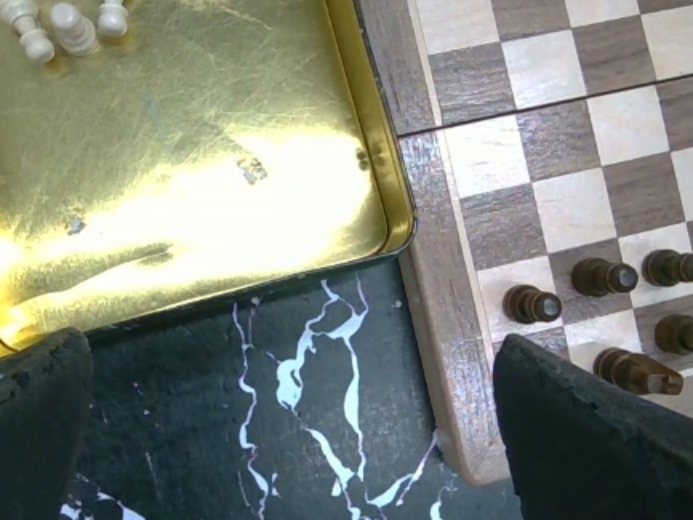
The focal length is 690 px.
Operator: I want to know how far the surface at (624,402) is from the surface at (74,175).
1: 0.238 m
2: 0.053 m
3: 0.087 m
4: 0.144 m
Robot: 1
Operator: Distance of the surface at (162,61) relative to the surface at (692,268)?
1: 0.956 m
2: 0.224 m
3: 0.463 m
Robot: 2
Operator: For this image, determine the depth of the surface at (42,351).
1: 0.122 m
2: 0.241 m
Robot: 1
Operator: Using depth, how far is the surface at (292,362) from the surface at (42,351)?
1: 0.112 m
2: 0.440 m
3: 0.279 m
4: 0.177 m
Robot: 4
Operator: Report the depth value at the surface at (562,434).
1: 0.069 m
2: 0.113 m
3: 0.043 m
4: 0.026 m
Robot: 2
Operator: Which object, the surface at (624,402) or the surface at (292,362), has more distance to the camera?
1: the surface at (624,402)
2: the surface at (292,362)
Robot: 2
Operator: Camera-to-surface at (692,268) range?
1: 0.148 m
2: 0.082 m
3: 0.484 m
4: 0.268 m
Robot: 4
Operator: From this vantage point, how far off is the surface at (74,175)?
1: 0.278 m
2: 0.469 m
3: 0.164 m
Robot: 1
